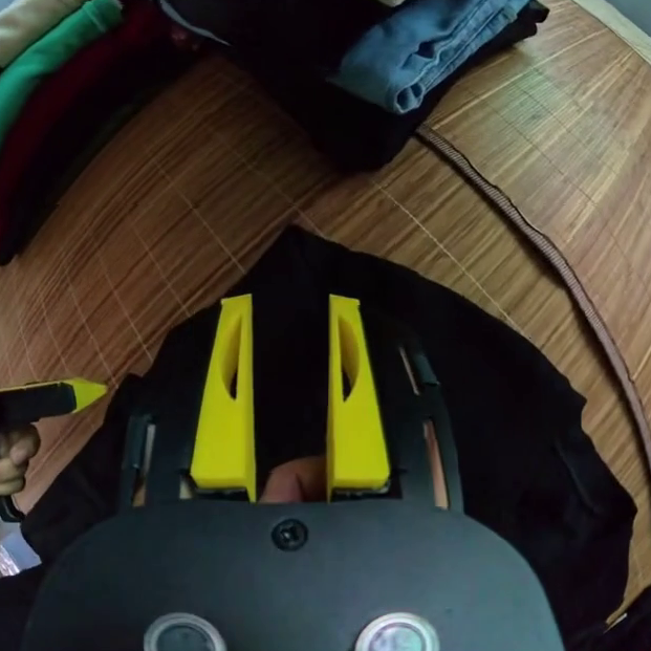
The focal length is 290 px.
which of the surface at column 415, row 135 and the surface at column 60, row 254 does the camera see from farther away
The surface at column 60, row 254 is further.
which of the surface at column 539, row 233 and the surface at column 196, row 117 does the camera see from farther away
The surface at column 196, row 117 is further.
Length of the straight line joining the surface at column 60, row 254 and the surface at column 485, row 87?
That's roughly 0.441 m.
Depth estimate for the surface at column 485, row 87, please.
About 0.177 m from the camera.
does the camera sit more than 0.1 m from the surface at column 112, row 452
Yes
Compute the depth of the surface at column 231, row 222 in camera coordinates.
About 0.195 m.
